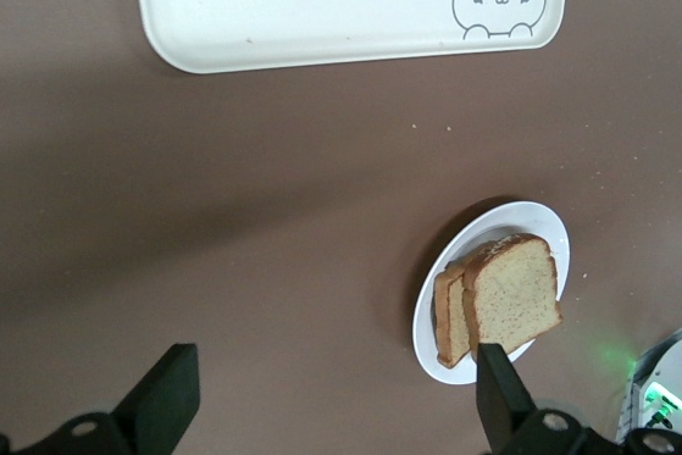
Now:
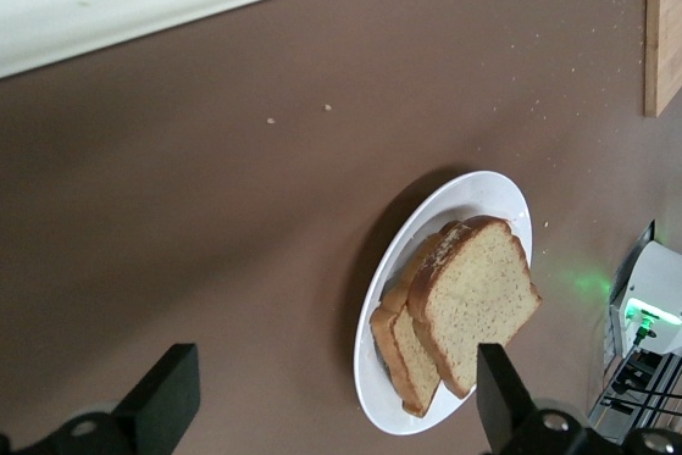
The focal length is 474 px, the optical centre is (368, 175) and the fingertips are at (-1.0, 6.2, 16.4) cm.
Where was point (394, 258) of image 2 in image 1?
[460, 244]
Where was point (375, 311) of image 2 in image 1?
[439, 273]
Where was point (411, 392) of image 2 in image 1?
[447, 344]
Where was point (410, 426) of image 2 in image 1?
[439, 373]
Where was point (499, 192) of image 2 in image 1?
[549, 225]
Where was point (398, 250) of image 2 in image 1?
[464, 239]
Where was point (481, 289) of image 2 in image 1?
[517, 286]
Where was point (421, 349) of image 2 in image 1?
[462, 316]
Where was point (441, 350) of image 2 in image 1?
[477, 319]
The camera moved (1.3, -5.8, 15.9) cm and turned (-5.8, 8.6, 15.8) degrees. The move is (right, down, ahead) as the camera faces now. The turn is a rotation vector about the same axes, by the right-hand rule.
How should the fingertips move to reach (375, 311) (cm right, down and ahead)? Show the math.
In image 1: (439, 273)
Lens distortion: small
Corrected for the turn = (439, 273) rotated by (5.8, -8.6, -15.8) degrees = (384, 211)
Parallax in y = 211 - 311 = -100 px
Pixels from centre = 211 - 175 = 36 px
Depth = (focal length * move down - pixels from centre * move ahead) / parallax = (474 * (-5.8) - 36 * 15.9) / (-100) = (-2749.2 - 572.4) / (-100) = -3321.6 / (-100) = 33.2 cm
Right of the camera = (x - centre x) * depth / focal length = (375 - 368) * 33.2 / 474 = 0.5 cm
Down from the camera = (y - centre y) * depth / focal length = (311 - 175) * 33.2 / 474 = 9.5 cm
From the fingertips = (right, down, depth) - fingertips = (0.5, 9.5, 33.2) - (-1.0, 6.2, 16.4) = (1.5, 3.3, 16.8) cm
Between the fingers? no
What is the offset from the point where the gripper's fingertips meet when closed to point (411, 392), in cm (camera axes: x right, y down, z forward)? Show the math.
In image 1: (447, 344)
Lens distortion: small
Corrected for the turn = (447, 344) rotated by (5.8, -8.6, -15.8) degrees = (409, 273)
Parallax in y = 273 - 392 = -119 px
Pixels from centre = 273 - 175 = 98 px
Depth = (focal length * move down - pixels from centre * move ahead) / parallax = (474 * (-5.8) - 98 * 15.9) / (-119) = (-2749.2 - 1558.2) / (-119) = -4307.4 / (-119) = 36.2 cm
Right of the camera = (x - centre x) * depth / focal length = (411 - 368) * 36.2 / 474 = 3.3 cm
Down from the camera = (y - centre y) * depth / focal length = (392 - 175) * 36.2 / 474 = 16.6 cm
From the fingertips = (right, down, depth) - fingertips = (3.3, 16.6, 36.2) - (-1.0, 6.2, 16.4) = (4.3, 10.4, 19.8) cm
Between the fingers? no
